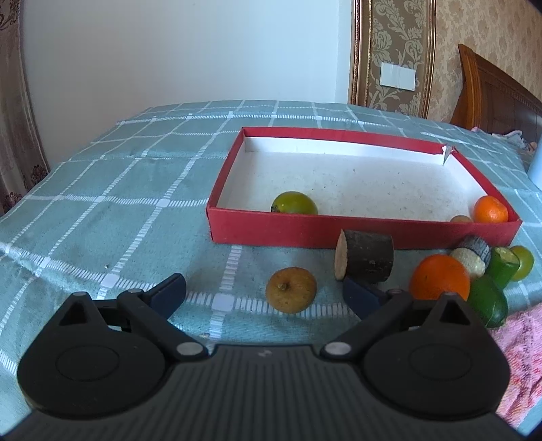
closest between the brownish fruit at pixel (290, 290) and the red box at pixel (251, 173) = the brownish fruit
